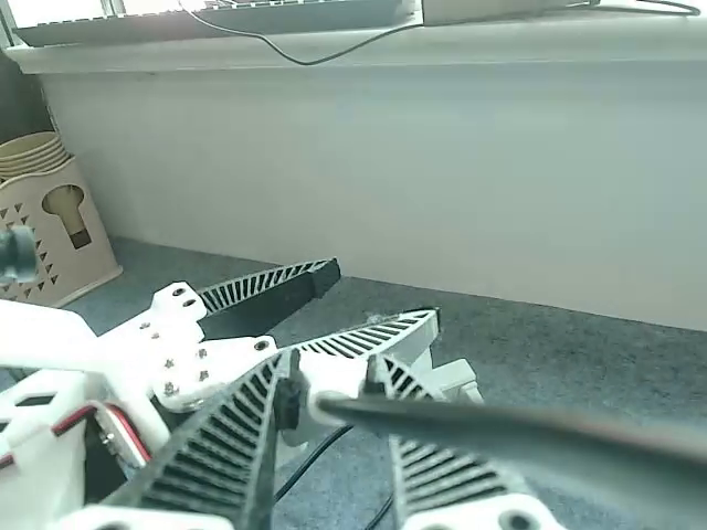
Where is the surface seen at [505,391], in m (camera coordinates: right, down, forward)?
(0.116, 0.104, 0.414)

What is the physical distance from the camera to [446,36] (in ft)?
1.315

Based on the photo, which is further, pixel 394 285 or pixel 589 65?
pixel 394 285

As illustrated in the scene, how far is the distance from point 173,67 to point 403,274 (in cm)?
32.1

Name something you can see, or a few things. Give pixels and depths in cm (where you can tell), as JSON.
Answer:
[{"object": "plug", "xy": [337, 404]}, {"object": "beige basket", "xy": [50, 221], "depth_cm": 54.8}]

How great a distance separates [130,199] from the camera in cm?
66.0

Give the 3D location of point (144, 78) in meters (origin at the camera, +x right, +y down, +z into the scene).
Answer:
(-0.247, -0.208, 0.557)

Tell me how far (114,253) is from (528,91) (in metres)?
0.515

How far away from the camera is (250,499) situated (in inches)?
3.19

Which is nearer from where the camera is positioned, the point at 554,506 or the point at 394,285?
the point at 554,506

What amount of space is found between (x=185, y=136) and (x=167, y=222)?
5.20 inches

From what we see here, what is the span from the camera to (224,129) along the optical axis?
55.0 centimetres

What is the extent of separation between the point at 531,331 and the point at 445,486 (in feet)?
1.384

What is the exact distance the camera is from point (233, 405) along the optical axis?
0.331ft

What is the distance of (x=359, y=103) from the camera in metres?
0.477

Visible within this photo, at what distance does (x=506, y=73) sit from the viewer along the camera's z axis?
0.416 m

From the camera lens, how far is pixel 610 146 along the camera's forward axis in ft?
1.364
